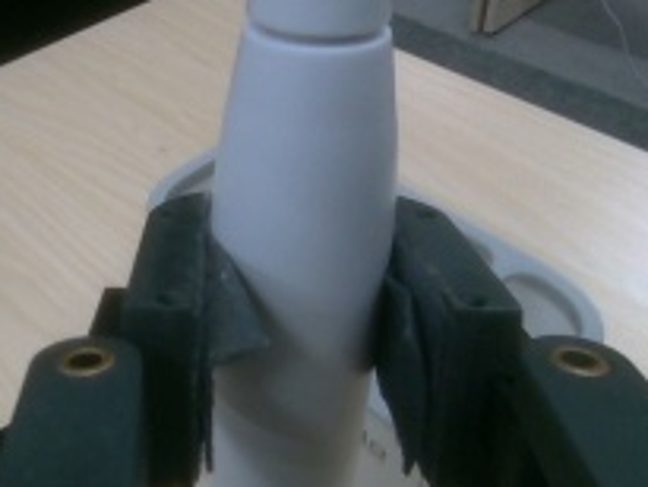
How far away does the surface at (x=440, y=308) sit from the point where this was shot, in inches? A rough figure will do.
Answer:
3 in
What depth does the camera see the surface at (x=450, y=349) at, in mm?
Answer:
77 mm
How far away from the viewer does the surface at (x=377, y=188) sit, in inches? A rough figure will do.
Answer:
3 in
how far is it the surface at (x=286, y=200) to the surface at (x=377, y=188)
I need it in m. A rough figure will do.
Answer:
0.01 m
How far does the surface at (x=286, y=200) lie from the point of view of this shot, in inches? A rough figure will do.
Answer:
3 in
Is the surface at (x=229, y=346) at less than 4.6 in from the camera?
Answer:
yes
